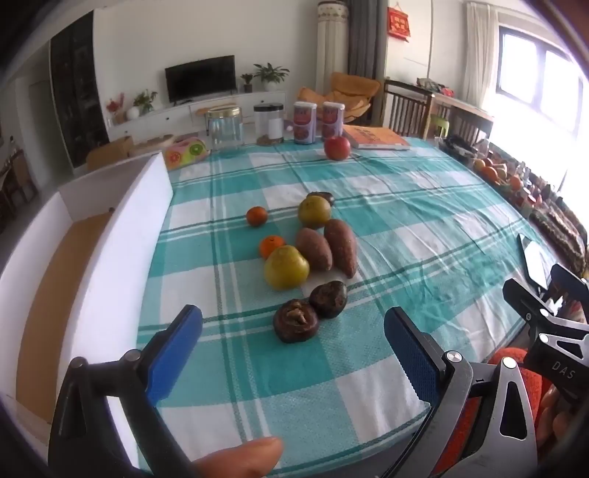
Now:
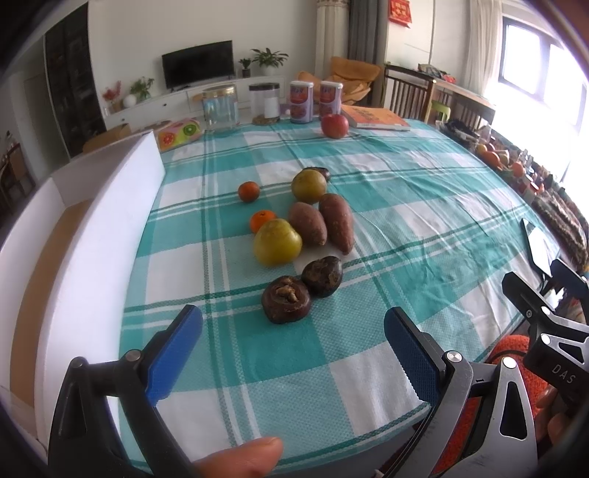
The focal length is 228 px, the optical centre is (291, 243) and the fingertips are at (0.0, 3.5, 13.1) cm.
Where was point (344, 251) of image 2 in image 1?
[348, 275]
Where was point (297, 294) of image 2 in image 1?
[306, 317]
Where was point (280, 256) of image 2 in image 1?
[289, 281]
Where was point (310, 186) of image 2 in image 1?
[316, 212]
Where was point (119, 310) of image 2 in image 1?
[133, 328]
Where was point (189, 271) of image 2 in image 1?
[202, 293]
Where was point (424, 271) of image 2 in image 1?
[423, 291]
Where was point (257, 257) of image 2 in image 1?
[267, 281]
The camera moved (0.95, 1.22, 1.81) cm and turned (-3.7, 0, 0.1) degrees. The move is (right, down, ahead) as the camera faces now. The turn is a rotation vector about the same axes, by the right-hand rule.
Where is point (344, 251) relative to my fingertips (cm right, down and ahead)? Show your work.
Same point in image 1: (348, 275)
Lens distortion: small
Corrected for the turn = (348, 275) rotated by (3.7, 0, -0.1) degrees = (348, 260)
Disparity in y = 260 − 251 = 9 px, too small to triangulate
Estimated depth ≈ 24.6 cm
Right of the camera = (x − centre x) × depth / focal length = (344 − 291) × 24.6 / 228 = 5.7 cm
Down from the camera = (y − centre y) × depth / focal length = (251 − 243) × 24.6 / 228 = 0.9 cm
Offset = (right, down, depth) − fingertips = (5.7, 0.9, 24.6) − (0.0, 3.5, 13.1) = (5.7, -2.6, 11.5) cm
Between the fingers? no
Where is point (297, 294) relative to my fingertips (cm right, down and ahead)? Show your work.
Same point in image 1: (306, 317)
Lens distortion: small
Corrected for the turn = (306, 317) rotated by (3.7, 0, -0.1) degrees = (306, 301)
Disparity in x = 306 − 297 = 9 px, too small to triangulate
Estimated depth ≈ 20.1 cm
Right of the camera = (x − centre x) × depth / focal length = (297 − 291) × 20.1 / 228 = 0.5 cm
Down from the camera = (y − centre y) × depth / focal length = (294 − 243) × 20.1 / 228 = 4.5 cm
Offset = (right, down, depth) − fingertips = (0.5, 4.5, 20.1) − (0.0, 3.5, 13.1) = (0.5, 1.0, 7.0) cm
Between the fingers? no
